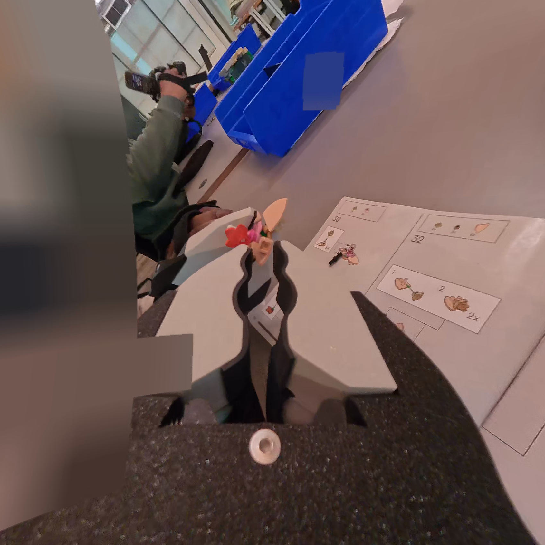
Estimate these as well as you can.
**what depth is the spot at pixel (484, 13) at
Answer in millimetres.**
Approx. 295 mm.

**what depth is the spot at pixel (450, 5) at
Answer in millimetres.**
Approx. 348 mm.

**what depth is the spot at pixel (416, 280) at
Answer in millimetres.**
Approx. 194 mm.

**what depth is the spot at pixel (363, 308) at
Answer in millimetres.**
Approx. 88 mm.

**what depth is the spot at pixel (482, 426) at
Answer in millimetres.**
Approx. 136 mm.

